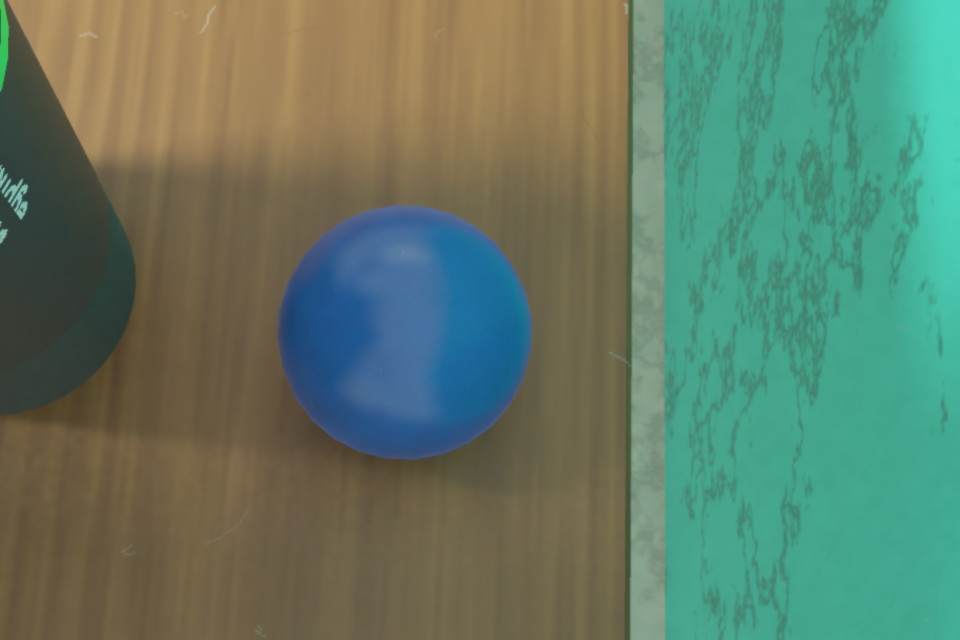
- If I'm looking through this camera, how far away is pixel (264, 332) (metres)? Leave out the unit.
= 0.41
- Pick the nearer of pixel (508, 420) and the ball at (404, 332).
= ball at (404, 332)
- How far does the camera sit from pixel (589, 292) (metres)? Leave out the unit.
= 0.42
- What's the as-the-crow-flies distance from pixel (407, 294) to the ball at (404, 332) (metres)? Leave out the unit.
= 0.01
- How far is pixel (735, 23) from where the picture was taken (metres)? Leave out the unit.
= 1.00
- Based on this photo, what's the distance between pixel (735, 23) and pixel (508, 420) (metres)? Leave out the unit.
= 0.67
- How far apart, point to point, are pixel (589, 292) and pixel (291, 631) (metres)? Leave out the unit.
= 0.13
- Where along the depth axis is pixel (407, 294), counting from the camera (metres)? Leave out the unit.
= 0.34
